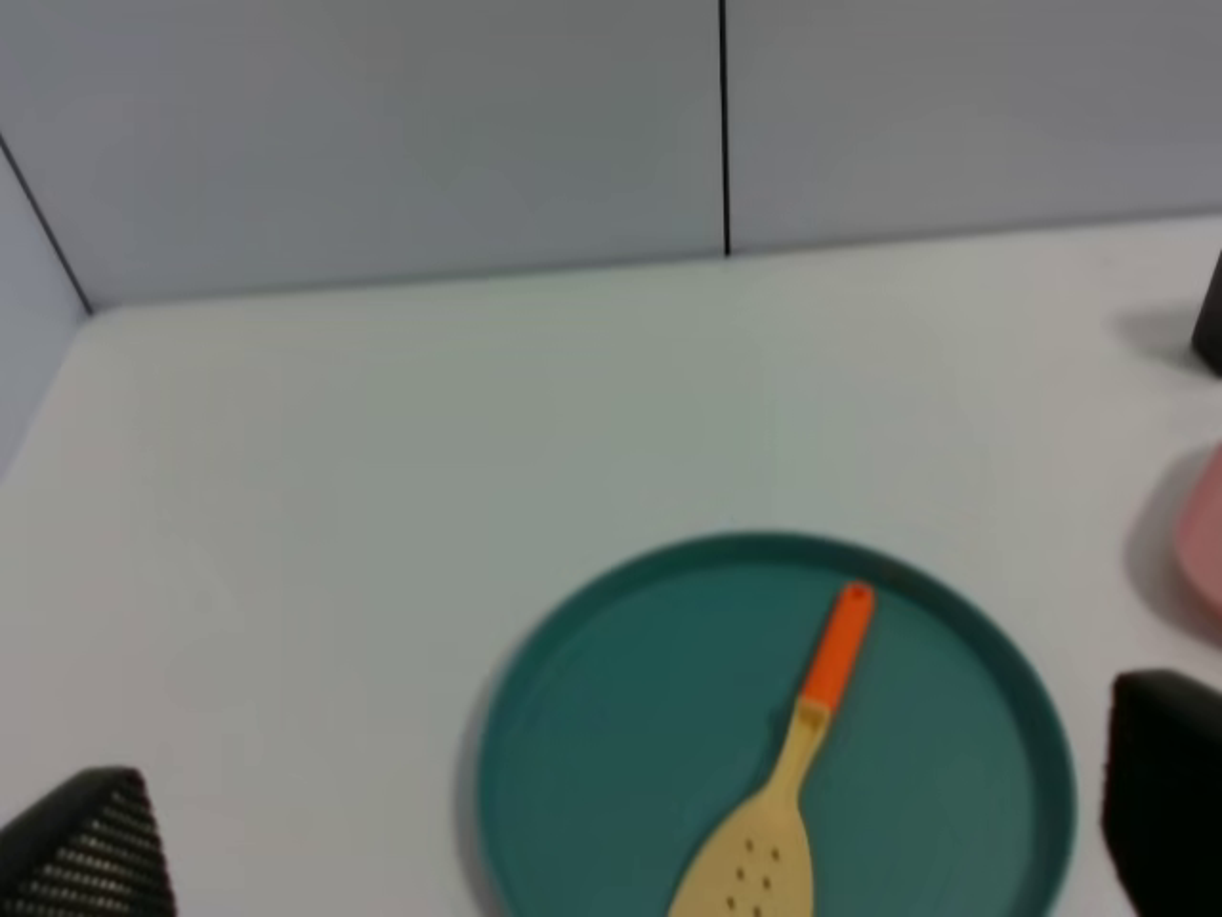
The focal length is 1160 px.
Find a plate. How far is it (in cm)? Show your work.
Location: (571, 728)
Edges: (484, 725), (1060, 725)
Size in pixels = 1060 - 484 = 576 px
Real size ≈ 23.0 cm
Depth = focal length × real size / size in pixels = 1160 × 23.0 / 576 = 46.3 cm
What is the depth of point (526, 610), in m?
0.551
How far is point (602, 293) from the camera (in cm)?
75.6
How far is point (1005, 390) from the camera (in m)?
0.657
